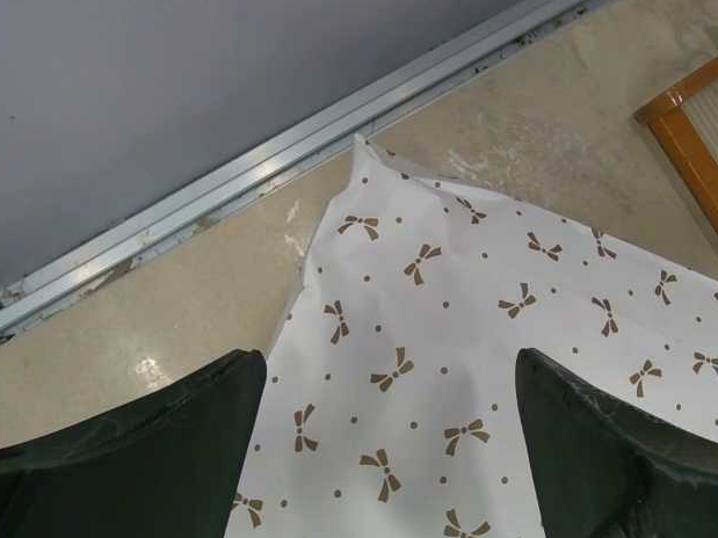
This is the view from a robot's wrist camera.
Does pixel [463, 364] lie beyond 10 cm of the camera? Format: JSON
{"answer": true}
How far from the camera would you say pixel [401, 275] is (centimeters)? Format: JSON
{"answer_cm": 20.1}
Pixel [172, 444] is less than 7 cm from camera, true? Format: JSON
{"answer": false}
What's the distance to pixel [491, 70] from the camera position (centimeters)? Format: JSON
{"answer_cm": 31.3}
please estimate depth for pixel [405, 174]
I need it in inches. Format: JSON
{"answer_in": 8.7}
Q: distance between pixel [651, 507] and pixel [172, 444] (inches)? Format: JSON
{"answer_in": 3.2}
